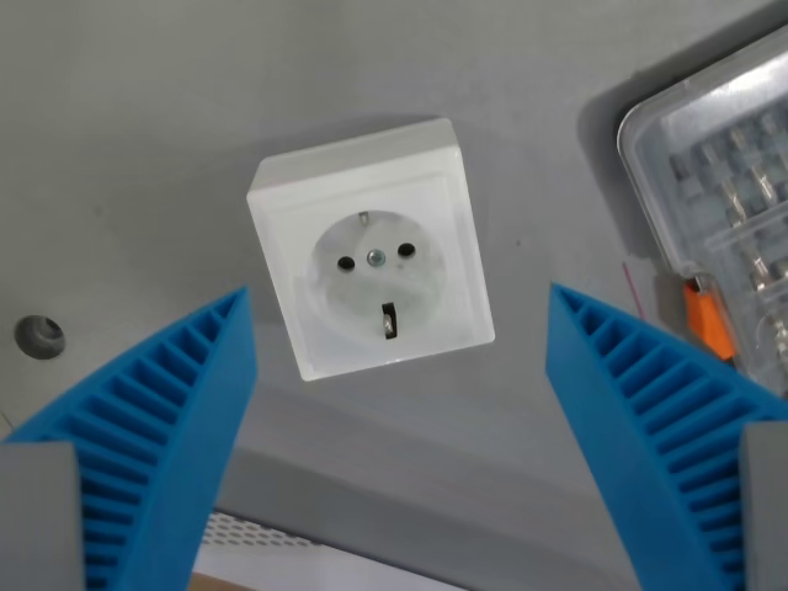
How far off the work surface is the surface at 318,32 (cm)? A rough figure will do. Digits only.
0
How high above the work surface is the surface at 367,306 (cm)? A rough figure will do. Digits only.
4
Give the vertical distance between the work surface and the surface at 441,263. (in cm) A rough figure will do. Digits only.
5
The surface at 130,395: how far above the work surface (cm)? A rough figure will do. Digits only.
14
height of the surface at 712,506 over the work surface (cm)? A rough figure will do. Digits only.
16
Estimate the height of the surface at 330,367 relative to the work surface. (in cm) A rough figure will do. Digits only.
5
